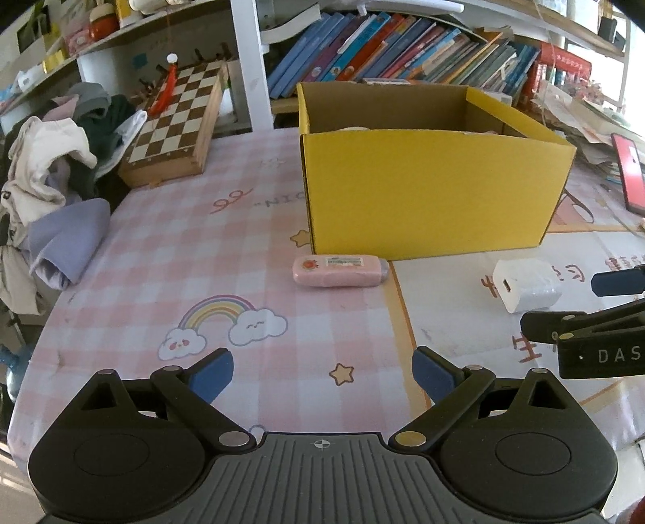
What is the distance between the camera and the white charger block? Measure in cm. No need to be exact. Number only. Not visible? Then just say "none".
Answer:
19
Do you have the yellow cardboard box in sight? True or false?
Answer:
true
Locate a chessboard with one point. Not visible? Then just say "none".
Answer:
<173, 125>
